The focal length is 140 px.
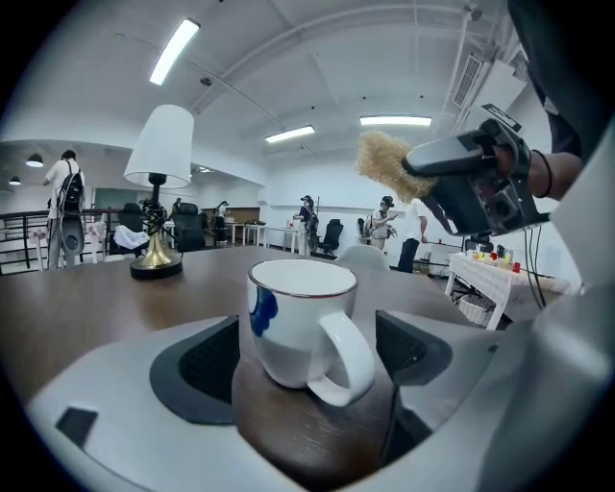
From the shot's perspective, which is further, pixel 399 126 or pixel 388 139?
pixel 399 126

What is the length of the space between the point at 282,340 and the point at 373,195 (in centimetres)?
400.0

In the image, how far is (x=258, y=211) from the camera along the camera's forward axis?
5.128m

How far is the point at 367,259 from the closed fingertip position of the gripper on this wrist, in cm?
87.5

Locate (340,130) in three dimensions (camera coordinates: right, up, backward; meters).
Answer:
(0.772, 2.807, -2.985)

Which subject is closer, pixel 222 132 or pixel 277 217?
pixel 222 132

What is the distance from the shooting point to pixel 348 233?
386.4cm

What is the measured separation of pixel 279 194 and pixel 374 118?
355.8 centimetres

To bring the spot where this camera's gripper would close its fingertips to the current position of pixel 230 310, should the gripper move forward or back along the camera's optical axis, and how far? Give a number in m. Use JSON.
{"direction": "forward", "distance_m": 0.073}

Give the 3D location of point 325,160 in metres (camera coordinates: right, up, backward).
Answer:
(0.471, 2.448, -3.904)

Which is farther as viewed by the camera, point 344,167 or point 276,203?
point 276,203

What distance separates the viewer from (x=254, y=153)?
414.0 centimetres

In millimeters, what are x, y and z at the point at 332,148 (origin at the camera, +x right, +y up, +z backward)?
(655, 2760, -3708)

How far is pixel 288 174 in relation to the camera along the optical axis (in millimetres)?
4490

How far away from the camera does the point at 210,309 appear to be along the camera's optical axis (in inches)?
6.89

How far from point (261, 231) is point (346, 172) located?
3170 millimetres

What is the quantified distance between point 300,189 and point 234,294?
450.5 centimetres

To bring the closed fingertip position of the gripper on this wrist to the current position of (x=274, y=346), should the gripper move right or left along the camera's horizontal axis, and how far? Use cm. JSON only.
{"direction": "left", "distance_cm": 2.8}

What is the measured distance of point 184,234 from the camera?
5.505 ft

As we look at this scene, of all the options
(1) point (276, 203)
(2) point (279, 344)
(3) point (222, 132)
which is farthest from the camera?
(1) point (276, 203)

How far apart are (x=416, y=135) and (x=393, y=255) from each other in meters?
2.979

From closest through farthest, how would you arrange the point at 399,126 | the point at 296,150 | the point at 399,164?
1. the point at 399,164
2. the point at 399,126
3. the point at 296,150

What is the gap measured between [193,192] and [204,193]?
411mm

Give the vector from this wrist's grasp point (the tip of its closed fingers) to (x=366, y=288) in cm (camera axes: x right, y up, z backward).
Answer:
(12.5, -5.1, -20.6)

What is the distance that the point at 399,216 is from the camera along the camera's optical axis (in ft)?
10.759

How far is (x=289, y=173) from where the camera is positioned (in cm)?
446.7

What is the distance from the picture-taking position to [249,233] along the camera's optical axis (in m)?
5.231
